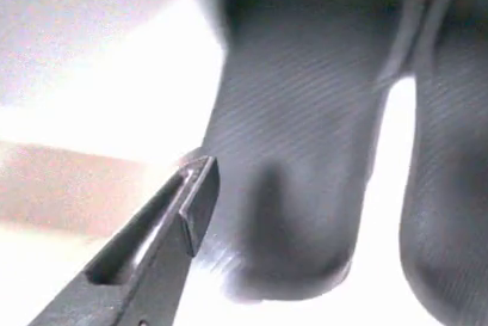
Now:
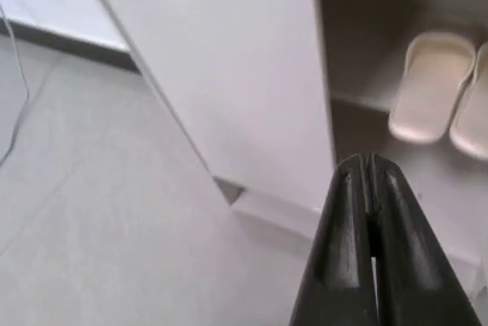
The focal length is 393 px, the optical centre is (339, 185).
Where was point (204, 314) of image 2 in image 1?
out of view
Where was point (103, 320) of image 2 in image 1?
out of view
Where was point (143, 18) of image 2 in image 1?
out of view
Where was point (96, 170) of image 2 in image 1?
out of view
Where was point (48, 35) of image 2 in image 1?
out of view
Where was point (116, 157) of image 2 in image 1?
out of view
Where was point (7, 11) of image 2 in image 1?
out of view
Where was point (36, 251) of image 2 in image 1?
out of view
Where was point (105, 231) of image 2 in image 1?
out of view
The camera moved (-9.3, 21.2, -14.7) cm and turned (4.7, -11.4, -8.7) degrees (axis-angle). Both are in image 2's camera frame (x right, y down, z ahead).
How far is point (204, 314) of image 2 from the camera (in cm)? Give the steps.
Same point in image 1: out of view, so can't triangulate
Depth by eye ≈ 82.6 cm
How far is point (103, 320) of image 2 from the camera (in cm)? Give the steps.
Same point in image 1: out of view, so can't triangulate
Depth by eye ≈ 83.1 cm
